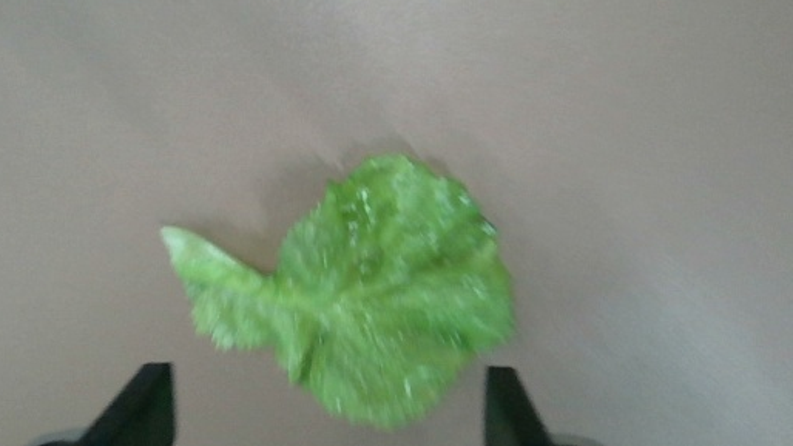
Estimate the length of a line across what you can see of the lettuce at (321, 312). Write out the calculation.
Physical size ~ 14.9 cm
Endpoints: (219, 348), (497, 253)
Size in the image = sqrt((497 - 219)**2 + (348 - 253)**2) = 294 px
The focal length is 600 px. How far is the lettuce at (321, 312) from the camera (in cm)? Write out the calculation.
Distance = focal length * physical size / size in the image = 600 * 14.9 / 294 = 30.4 cm
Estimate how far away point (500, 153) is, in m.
0.280
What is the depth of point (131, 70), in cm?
29.4
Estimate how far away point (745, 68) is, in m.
0.263
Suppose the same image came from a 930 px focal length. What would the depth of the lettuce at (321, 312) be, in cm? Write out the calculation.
Distance = focal length * physical size / size in the image = 930 * 14.9 / 294 = 47.1 cm
